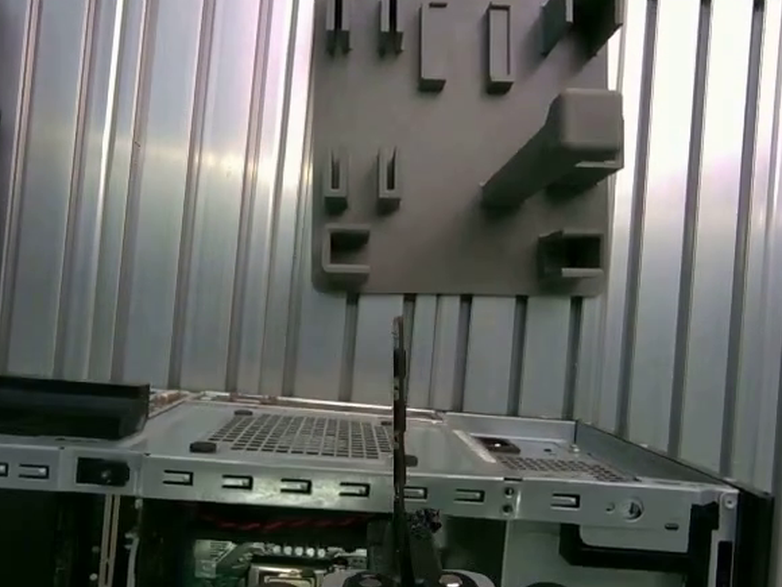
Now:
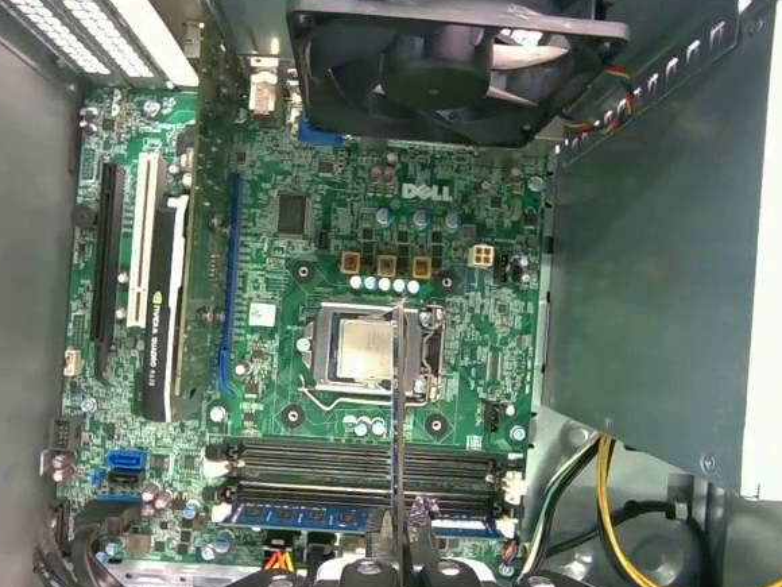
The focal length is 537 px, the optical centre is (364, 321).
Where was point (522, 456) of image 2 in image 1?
out of view
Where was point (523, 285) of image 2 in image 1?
hidden
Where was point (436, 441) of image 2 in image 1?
out of view
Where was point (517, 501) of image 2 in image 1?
out of view
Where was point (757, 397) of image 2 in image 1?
out of view
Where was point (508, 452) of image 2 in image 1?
out of view
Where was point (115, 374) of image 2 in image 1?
out of view
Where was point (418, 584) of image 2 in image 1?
on the gripper
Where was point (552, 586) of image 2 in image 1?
on the gripper
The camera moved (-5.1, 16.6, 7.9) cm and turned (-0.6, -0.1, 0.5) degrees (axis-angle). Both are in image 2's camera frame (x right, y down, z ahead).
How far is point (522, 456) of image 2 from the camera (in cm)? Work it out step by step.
Same point in image 1: out of view, so can't triangulate
Estimated depth ≈ 28.3 cm
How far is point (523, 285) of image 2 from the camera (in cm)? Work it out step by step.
Same point in image 1: hidden, so can't triangulate
Estimated depth ≈ 28.3 cm
